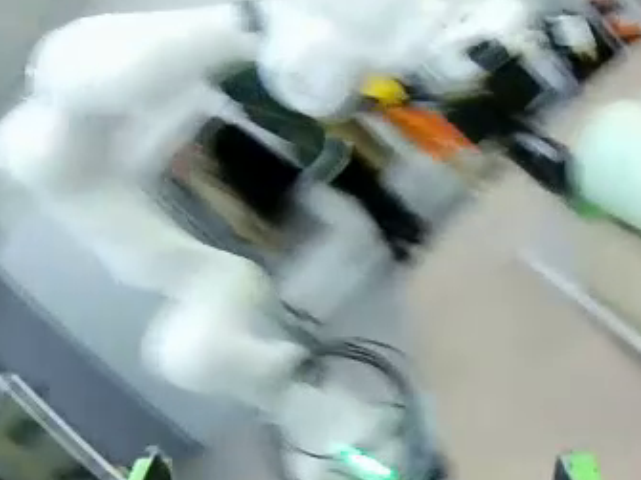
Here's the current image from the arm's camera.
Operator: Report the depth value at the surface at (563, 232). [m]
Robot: roughly 0.61 meters
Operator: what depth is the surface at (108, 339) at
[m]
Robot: roughly 4.56 meters
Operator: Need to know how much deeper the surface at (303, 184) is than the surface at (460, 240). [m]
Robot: roughly 3.24 meters
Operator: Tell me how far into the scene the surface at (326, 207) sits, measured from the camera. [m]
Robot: roughly 4.30 meters
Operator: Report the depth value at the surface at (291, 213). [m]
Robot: roughly 4.31 meters
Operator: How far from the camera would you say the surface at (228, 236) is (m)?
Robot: roughly 4.29 meters
